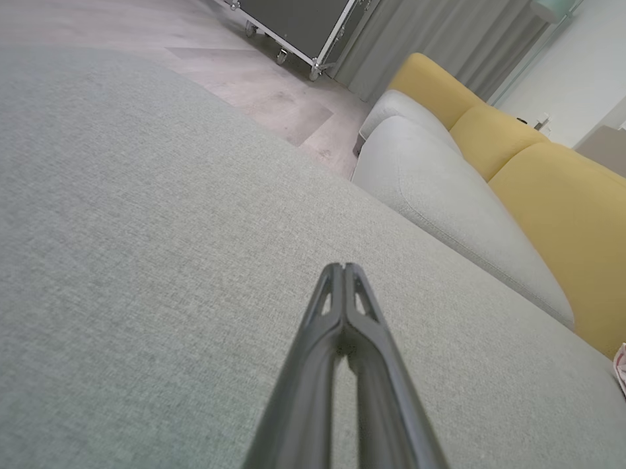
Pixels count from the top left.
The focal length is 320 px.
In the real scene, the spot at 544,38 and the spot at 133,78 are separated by 377.1 cm, point to point.
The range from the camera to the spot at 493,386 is 23.0 cm.
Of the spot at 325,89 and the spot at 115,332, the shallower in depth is the spot at 115,332.
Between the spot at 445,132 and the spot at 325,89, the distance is 111.4 cm.
